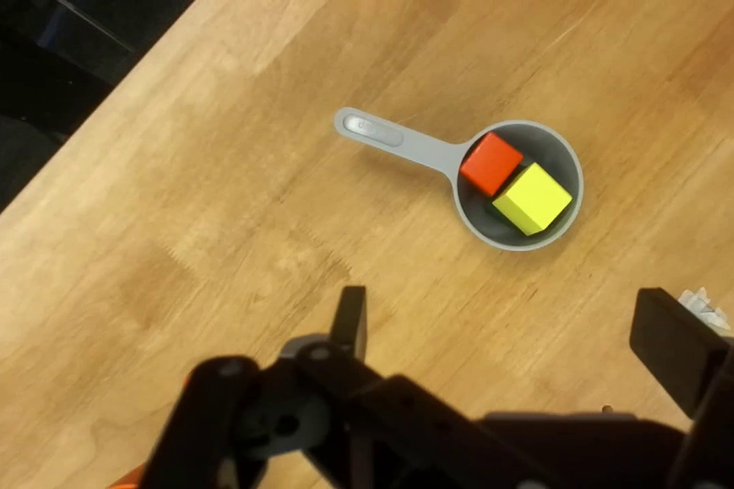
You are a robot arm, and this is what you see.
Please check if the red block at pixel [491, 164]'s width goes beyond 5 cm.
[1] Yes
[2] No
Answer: 2
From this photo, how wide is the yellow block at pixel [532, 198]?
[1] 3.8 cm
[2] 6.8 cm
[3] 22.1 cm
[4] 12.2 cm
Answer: 1
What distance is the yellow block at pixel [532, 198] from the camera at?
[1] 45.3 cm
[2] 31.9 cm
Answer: 2
